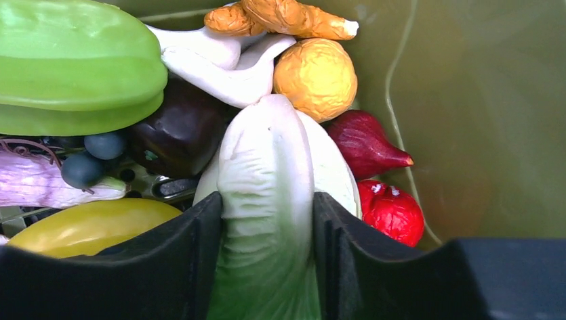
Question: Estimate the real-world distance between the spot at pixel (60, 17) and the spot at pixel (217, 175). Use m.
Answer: They're about 0.086m apart.

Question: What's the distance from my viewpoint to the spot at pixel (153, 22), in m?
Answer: Somewhere near 0.170m.

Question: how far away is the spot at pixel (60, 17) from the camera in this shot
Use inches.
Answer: Close to 4.2in.

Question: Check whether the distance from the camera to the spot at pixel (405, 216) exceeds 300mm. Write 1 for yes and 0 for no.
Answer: 0

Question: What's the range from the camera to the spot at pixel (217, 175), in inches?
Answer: The depth is 5.7in.

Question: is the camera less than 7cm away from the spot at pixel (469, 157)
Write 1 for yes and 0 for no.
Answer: 0

